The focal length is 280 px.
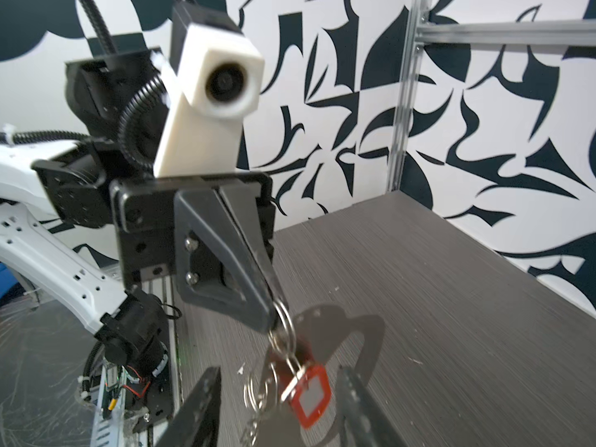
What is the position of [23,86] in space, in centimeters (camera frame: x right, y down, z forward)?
(-49.3, -23.1, 46.2)

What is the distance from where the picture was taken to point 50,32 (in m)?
0.445

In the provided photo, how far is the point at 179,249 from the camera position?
0.504 ft

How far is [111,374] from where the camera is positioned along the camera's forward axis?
0.419 m

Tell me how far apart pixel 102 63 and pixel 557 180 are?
73.1cm

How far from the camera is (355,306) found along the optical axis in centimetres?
56.4

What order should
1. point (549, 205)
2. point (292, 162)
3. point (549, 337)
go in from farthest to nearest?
point (292, 162) → point (549, 205) → point (549, 337)

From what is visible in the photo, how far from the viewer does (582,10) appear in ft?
1.537

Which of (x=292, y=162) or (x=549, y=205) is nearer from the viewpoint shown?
(x=549, y=205)

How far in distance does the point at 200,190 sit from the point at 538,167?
689 millimetres

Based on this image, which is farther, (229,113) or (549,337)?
(549,337)

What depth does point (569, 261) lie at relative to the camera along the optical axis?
57.7cm

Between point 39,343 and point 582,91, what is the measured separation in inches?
42.32

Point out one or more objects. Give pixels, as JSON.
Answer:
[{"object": "red key", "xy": [309, 398]}]

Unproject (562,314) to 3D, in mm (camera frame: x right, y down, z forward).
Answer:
(480, 155, 541)

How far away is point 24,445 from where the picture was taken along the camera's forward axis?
382mm

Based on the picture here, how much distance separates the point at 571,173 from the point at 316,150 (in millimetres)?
522

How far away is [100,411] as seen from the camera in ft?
1.368
